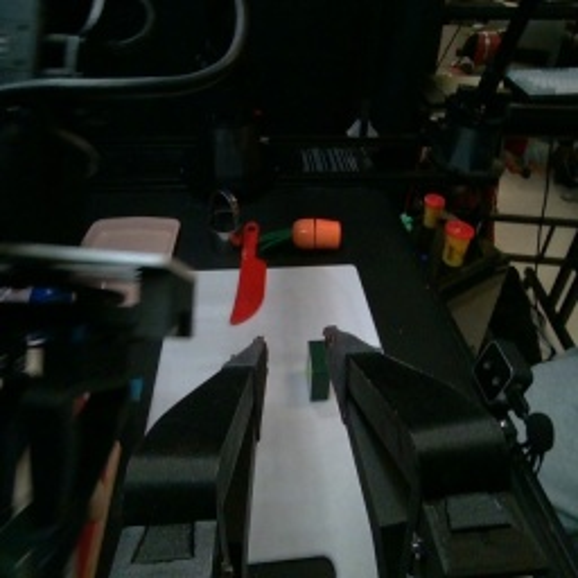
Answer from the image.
The camera sees the tray at (134, 233) at a depth of 0.59 m.
Comparing the point at (188, 348) and the point at (254, 174), the more distant object is the point at (254, 174).
Measured from the camera, the farther of the point at (500, 118) and the point at (536, 152) is the point at (536, 152).
In this image, the depth of the point at (427, 339) is roughly 0.45 m.
